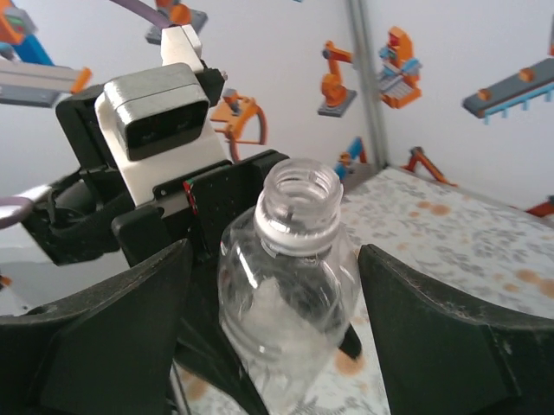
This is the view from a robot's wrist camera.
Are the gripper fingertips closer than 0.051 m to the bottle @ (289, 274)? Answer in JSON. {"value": true}
